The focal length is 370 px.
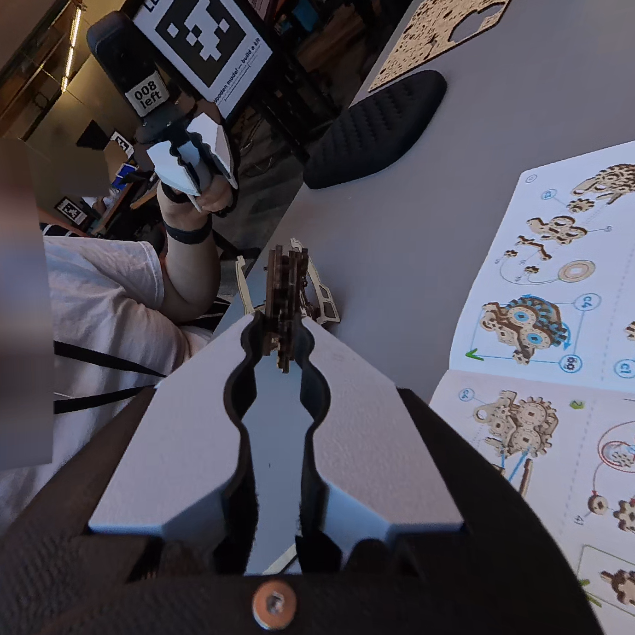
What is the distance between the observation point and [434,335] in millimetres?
248

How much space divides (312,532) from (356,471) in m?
0.178

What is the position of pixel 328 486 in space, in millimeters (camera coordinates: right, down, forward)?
(2, 32, 68)

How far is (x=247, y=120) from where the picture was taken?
475.6cm

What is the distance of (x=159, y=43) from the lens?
33.28 inches

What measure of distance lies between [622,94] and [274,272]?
0.260 meters

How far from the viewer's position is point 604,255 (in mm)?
203

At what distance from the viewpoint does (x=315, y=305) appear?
1.104ft

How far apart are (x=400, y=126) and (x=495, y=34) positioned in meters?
0.126

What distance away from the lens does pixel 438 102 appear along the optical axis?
1.326 feet

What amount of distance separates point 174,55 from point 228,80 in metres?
0.131

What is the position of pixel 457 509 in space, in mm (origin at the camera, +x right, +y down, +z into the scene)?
(25, 35, 67)

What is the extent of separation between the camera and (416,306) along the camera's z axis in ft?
0.895

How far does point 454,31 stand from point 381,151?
7.75 inches

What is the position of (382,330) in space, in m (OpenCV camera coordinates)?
(0.047, 0.011, 0.281)

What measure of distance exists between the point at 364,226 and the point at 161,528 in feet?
1.145

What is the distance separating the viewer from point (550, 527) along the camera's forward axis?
0.155m

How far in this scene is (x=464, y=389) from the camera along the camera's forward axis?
211mm
